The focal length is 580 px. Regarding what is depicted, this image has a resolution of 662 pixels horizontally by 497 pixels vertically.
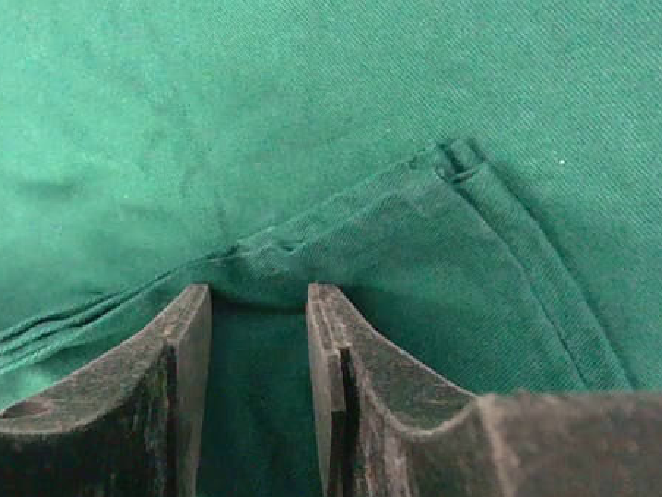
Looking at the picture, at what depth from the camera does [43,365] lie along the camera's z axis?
0.154 meters

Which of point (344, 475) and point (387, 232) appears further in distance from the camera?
point (387, 232)

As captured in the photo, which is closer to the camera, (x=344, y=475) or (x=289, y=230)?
(x=344, y=475)

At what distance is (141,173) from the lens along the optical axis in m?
0.161

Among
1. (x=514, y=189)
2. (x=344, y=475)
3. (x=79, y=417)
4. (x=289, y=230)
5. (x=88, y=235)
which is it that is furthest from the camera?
(x=88, y=235)

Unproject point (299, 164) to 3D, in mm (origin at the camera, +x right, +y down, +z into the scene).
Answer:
(-8, -21, 142)

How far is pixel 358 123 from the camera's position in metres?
0.133

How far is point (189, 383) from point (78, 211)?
0.092 metres

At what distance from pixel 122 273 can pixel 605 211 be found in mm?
135

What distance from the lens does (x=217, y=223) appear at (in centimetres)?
15.7

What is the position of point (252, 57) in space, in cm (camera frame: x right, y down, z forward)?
(-1.9, -4.6, 13.7)

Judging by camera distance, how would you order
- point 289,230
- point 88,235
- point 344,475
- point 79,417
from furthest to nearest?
point 88,235 → point 289,230 → point 344,475 → point 79,417

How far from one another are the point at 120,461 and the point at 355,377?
3.8 centimetres

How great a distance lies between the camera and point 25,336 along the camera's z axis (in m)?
0.161

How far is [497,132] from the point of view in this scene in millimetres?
123

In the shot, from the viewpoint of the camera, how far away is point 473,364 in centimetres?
14.1

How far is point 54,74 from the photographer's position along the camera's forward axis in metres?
0.161

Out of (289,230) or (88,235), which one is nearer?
(289,230)

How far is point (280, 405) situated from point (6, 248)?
0.116 meters

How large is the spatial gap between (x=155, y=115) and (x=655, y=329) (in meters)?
0.130

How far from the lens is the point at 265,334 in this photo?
158 millimetres

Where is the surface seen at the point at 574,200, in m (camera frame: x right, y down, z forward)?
(0.050, -0.010, 0.122)
